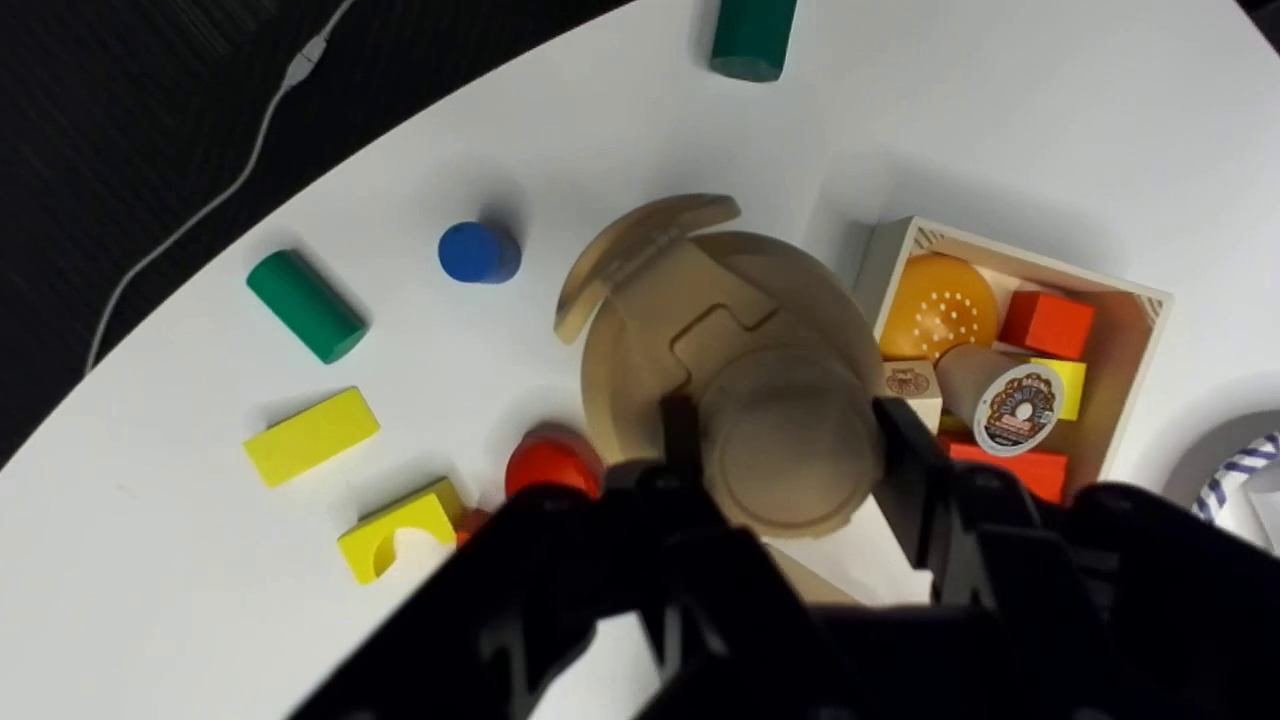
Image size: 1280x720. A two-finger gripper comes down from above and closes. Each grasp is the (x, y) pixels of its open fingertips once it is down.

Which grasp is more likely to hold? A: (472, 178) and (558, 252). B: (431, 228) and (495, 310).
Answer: B

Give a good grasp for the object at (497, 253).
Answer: [[478, 301], [490, 207]]

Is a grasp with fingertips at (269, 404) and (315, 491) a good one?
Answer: Yes

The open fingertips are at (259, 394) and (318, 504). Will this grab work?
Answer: Yes

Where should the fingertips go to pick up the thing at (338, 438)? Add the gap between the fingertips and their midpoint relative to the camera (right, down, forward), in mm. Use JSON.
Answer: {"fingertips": [[285, 399], [332, 478]], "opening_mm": 52, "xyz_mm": [-190, 44, 414]}

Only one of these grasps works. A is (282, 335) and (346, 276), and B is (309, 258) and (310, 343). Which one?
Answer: A

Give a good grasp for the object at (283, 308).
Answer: [[283, 336], [345, 275]]

